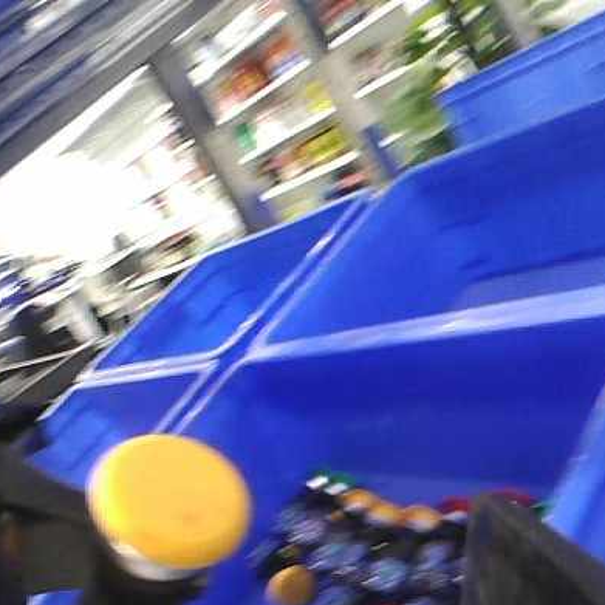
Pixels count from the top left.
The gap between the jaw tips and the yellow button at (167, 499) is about six centimetres.
